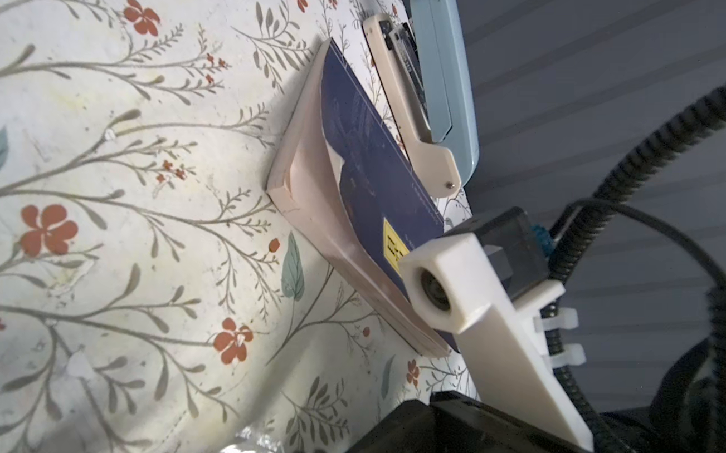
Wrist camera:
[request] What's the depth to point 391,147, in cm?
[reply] Along the camera's viewing axis, point 391,147 is 29.8 centimetres out.
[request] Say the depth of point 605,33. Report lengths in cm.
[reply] From the viewpoint of this photo, point 605,33 is 44.1 centimetres away.
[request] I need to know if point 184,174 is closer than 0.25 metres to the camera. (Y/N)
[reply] Y.
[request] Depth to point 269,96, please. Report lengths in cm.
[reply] From where the picture was taken, point 269,96 is about 20.0 centimetres away.
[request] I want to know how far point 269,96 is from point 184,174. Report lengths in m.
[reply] The vector from point 269,96 to point 184,174 has a length of 0.075 metres.
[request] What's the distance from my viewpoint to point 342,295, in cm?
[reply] The camera sees point 342,295 at a depth of 21.9 centimetres.
